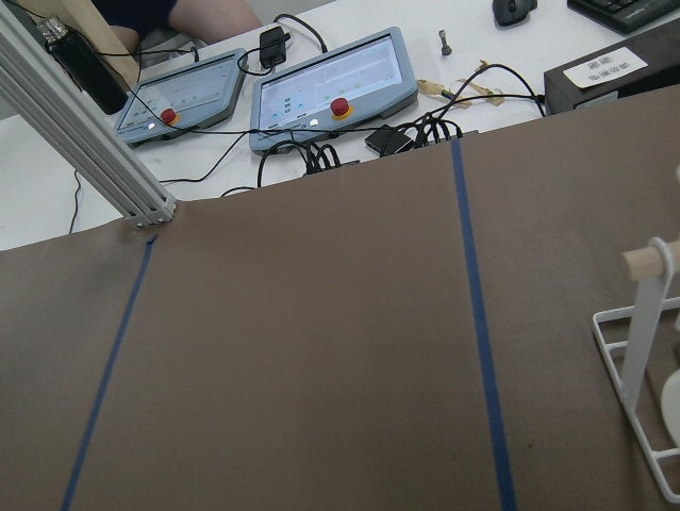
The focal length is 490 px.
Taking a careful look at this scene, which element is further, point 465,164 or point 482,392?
point 465,164

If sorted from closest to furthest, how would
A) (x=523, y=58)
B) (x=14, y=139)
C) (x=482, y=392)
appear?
(x=482, y=392) → (x=523, y=58) → (x=14, y=139)

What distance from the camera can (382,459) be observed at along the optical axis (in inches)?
14.90

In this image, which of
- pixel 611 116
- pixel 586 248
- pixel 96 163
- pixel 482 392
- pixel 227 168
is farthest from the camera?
pixel 227 168

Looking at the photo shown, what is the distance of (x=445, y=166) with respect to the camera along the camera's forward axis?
54.1 cm

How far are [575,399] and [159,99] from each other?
1014 mm

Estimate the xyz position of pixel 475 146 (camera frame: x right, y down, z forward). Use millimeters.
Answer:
(149, -121, 543)

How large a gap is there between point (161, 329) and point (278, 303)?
14.3 centimetres

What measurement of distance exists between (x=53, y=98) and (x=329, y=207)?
30.8 cm

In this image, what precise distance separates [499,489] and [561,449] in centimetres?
5.1

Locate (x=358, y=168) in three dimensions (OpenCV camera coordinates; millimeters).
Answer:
(22, -104, 589)

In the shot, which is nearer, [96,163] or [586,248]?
[586,248]

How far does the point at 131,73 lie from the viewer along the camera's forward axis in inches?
47.66

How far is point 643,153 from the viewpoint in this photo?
18.14 inches

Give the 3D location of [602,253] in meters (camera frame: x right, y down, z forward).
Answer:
(0.222, -0.001, 0.415)

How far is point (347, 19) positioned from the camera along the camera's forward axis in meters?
1.04

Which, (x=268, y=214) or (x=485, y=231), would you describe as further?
(x=268, y=214)

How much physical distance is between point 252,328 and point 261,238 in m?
0.12

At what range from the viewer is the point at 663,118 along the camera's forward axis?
1.560 feet

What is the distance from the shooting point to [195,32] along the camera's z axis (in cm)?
138.1

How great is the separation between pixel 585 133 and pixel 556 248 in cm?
14.7

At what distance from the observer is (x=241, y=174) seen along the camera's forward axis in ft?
2.79

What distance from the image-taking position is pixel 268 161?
0.84 m
